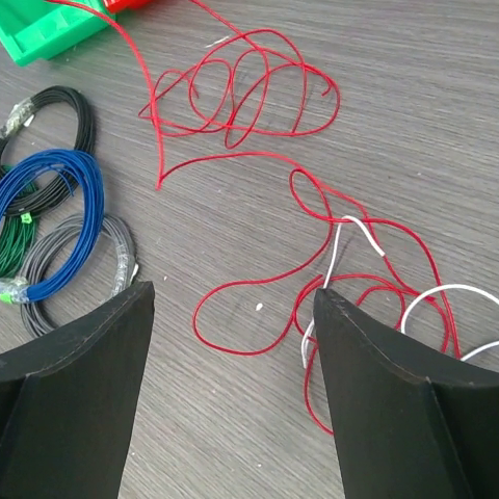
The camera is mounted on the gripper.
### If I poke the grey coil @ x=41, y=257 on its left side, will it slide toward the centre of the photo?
Yes.

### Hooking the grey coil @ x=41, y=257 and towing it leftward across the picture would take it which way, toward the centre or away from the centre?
Away from the centre.

